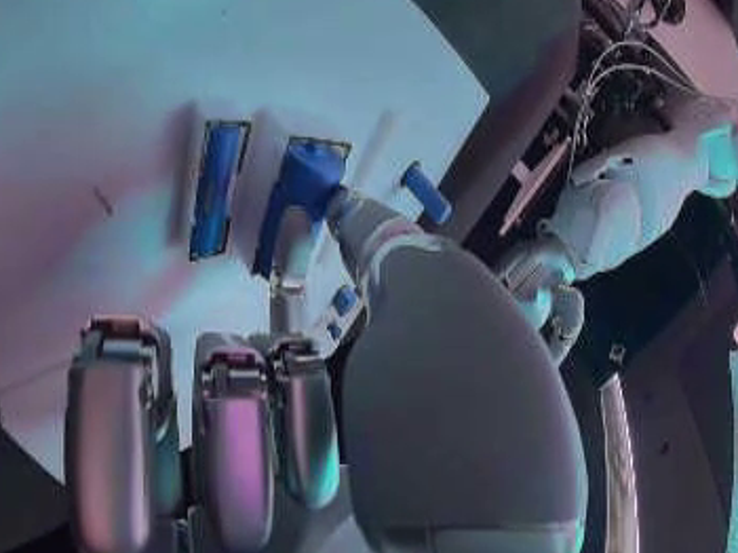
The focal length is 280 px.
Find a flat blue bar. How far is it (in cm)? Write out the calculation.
Position in the image: (220, 188)
Endpoints: (204, 256), (228, 121)
Apparent size = sqrt((228 - 204)**2 + (256 - 121)**2) = 137 px
Real size ~ 5.0 cm
Distance = focal length * real size / apparent size = 280 * 5.0 / 137 = 10.2 cm
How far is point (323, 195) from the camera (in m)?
0.118
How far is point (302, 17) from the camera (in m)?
0.088
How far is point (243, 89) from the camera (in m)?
0.095
